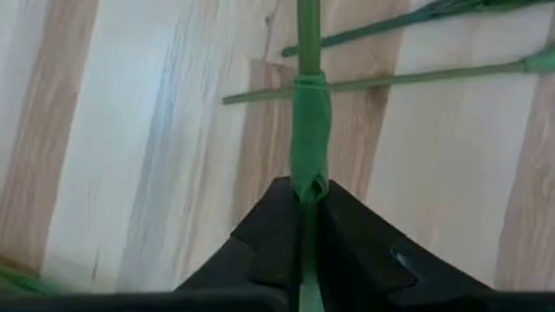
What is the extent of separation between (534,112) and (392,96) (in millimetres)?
89

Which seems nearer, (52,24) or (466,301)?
(466,301)

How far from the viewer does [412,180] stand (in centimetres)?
27.4

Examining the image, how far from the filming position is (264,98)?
0.261 metres

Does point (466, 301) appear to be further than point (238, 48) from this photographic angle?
No

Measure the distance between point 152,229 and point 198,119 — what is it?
69mm

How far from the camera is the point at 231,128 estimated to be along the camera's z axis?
261 millimetres

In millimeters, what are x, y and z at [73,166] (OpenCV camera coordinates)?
(-118, 6, 256)

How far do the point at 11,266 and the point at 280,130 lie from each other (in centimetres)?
17.4

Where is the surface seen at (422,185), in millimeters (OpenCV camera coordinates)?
(87, 18, 275)

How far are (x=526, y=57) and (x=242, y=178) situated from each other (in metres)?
0.186

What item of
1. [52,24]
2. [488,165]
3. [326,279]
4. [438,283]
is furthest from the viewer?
[488,165]

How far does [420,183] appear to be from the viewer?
0.274 meters

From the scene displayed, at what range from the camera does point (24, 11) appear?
0.244m

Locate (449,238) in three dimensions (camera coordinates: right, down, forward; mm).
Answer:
(104, 50, 280)

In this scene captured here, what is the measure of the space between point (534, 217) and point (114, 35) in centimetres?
27.5

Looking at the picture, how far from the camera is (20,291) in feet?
0.836

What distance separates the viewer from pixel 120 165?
25.8 cm

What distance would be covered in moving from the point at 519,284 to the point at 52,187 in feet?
0.942

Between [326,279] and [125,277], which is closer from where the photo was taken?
[326,279]

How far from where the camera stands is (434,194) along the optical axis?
276 mm

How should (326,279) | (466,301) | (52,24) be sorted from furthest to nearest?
(52,24), (326,279), (466,301)

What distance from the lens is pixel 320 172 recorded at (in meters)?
0.098
